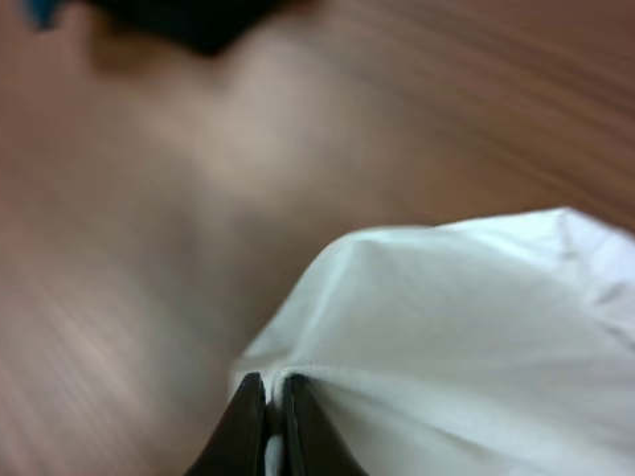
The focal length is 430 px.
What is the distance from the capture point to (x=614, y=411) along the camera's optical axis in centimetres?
19.6

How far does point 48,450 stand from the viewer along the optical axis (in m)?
0.273

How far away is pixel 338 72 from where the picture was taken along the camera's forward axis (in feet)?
0.862

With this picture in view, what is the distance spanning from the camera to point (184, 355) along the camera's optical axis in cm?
26.0

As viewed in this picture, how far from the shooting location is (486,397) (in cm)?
20.5

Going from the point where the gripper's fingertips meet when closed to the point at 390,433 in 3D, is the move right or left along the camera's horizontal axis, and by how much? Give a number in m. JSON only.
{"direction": "right", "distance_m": 0.044}

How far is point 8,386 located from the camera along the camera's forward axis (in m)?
0.287

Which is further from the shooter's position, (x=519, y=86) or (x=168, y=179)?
(x=168, y=179)

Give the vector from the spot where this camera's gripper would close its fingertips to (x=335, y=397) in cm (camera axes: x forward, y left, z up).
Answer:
(12.5, -1.7, -4.6)

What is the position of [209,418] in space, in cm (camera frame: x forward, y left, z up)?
(25.1, 6.5, -10.8)

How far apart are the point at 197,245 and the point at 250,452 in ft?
0.722

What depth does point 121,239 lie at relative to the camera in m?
0.281

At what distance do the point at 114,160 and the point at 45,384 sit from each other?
16.2cm

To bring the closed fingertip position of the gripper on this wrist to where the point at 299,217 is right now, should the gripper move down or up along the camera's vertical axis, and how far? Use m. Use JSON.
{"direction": "up", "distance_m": 0.047}

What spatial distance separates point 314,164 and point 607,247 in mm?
154

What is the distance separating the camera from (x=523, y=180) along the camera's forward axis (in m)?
0.231

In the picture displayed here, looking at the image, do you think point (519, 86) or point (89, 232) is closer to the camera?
point (519, 86)

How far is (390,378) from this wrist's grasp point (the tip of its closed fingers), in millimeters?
132

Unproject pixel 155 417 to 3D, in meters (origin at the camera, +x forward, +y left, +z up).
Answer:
(0.259, 0.101, -0.112)

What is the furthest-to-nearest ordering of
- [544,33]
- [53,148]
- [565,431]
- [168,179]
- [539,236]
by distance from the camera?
[53,148] > [168,179] > [544,33] > [539,236] > [565,431]

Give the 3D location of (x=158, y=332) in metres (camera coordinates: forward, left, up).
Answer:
(0.266, 0.102, -0.060)

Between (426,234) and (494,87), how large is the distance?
0.089m

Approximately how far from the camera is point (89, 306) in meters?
0.280

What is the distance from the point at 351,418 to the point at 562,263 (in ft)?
0.415

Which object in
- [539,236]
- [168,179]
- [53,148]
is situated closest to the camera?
[539,236]

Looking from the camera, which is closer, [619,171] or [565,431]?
[565,431]

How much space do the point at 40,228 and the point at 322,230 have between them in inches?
8.32
